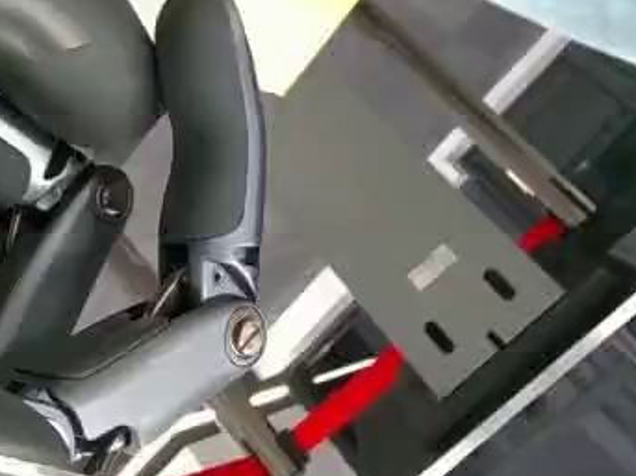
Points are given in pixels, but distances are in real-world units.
The vector from pixel (610,215) to pixel (314,388) has a length of 293 centimetres.
A string stretched from pixel (279,349) to pixel (484,365) would measure 273 centimetres.
Checking pixel (314,388) against pixel (610,215), the farther from the camera turns out to be pixel (314,388).
The estimated depth of pixel (484,365) from the camera is 102 centimetres.
